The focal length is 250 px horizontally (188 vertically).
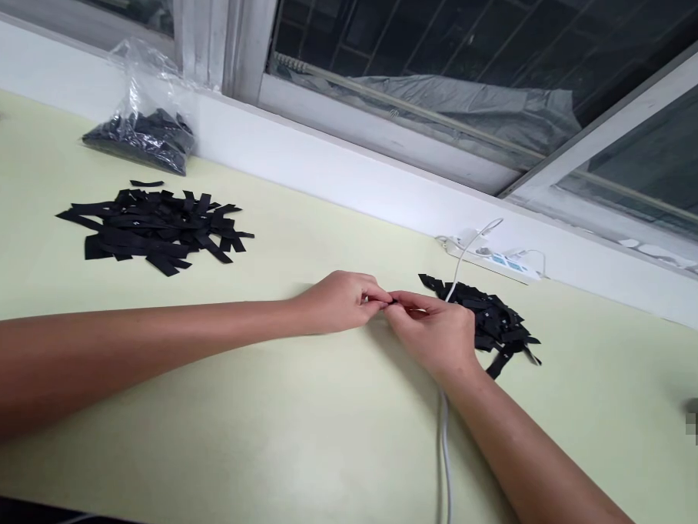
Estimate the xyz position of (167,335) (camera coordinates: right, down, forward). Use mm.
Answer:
(-127, 68, 157)

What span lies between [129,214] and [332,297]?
30.4 centimetres

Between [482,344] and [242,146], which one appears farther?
[242,146]

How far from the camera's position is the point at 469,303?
1.322ft

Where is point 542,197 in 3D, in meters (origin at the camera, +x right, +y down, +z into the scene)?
(0.430, -0.192, 0.618)

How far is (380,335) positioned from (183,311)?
0.755 ft

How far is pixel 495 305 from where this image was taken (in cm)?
40.9

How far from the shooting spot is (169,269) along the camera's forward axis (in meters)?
0.264

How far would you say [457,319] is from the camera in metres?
0.265

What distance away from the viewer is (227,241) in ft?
1.111

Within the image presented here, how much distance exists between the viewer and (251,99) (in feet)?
1.681

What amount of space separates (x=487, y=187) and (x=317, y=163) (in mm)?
432

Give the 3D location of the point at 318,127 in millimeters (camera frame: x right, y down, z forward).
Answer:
(-71, -407, 555)

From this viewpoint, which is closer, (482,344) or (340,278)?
(340,278)

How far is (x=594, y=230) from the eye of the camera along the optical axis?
0.673m

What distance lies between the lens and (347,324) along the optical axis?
25.5 centimetres

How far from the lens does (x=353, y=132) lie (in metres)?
0.563

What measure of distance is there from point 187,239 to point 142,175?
218mm

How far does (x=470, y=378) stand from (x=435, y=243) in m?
0.421

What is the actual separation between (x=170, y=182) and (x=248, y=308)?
15.07 inches
